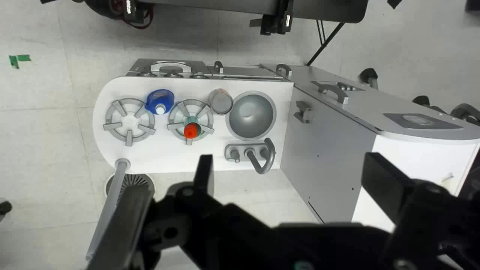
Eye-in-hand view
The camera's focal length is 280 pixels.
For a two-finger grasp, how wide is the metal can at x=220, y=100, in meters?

0.063 m

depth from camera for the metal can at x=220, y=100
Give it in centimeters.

75.4 cm

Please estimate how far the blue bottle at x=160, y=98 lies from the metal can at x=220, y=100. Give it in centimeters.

15.9 cm

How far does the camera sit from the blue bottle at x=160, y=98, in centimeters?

69.7 cm

